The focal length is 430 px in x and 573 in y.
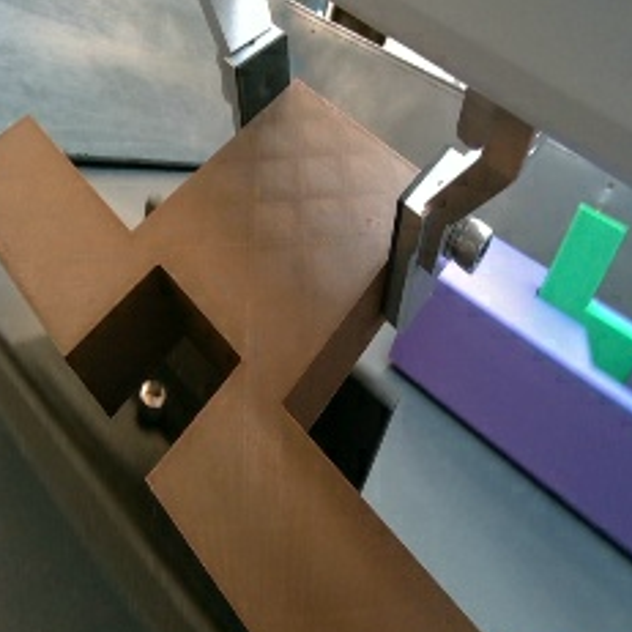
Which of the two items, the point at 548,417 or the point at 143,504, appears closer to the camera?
the point at 143,504

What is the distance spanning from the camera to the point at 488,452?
0.799 ft

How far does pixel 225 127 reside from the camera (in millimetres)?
441

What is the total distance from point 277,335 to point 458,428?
0.174 meters

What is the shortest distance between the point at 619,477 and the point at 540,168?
0.350m

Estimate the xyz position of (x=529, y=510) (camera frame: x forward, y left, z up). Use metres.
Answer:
(0.219, -0.109, -0.075)

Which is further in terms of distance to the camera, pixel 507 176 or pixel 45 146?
pixel 45 146

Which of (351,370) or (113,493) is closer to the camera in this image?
(113,493)

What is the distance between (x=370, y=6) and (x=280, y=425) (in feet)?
0.224

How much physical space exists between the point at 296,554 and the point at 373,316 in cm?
5.9

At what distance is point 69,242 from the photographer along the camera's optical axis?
120mm

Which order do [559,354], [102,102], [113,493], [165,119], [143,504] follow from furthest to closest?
[165,119] > [102,102] > [559,354] > [143,504] > [113,493]

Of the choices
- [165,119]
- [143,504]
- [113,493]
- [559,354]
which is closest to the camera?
[113,493]

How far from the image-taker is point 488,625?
6.13 inches

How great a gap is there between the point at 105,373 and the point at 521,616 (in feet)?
0.538

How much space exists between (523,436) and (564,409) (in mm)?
24

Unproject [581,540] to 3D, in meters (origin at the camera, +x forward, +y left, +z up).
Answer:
(0.218, -0.135, -0.086)

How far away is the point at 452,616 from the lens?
8.4cm

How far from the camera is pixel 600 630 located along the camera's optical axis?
177mm

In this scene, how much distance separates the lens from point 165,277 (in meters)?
0.121

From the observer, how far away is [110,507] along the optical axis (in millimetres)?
86

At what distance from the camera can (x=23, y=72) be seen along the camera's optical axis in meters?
0.276

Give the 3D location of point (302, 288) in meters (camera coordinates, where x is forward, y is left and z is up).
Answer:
(0.115, 0.004, 0.006)
